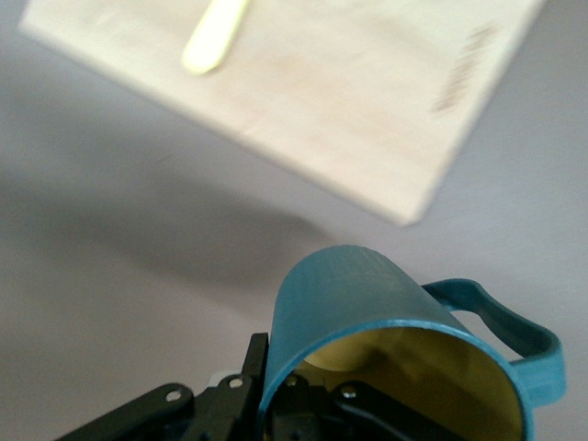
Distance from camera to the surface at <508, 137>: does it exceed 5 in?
Yep.

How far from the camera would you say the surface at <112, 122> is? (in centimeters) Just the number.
27.8

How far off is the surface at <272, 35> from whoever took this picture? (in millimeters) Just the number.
259

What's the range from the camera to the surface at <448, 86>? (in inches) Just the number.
10.5

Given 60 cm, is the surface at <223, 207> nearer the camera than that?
Yep.

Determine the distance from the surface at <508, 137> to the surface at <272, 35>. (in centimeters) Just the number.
20.3

